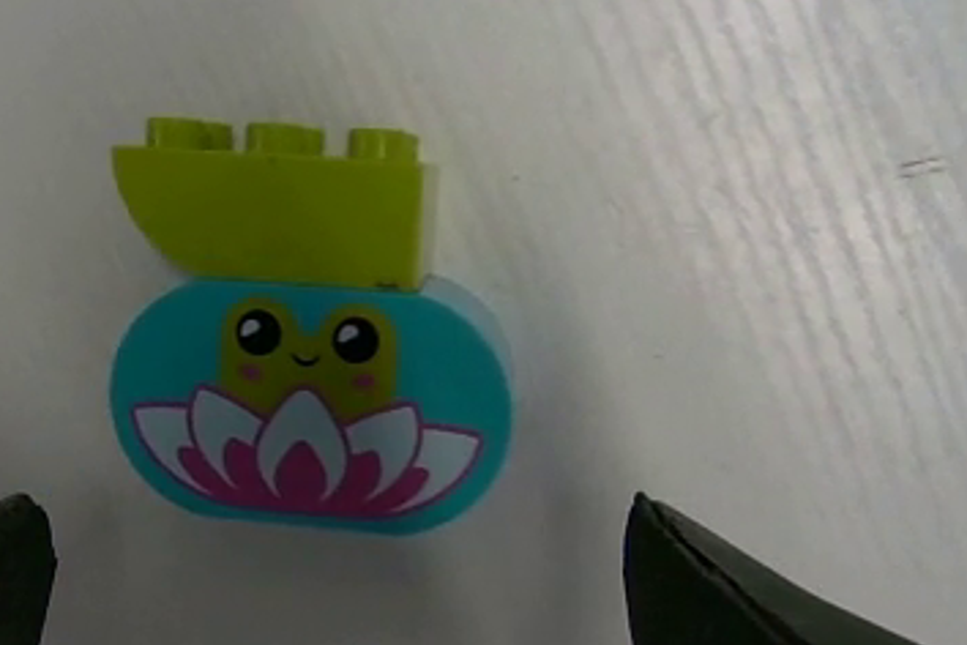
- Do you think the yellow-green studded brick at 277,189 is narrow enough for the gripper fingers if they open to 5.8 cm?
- Yes.
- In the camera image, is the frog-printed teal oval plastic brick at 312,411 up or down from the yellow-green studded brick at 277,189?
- Down.
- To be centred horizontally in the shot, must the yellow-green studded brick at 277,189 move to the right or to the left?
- Right.
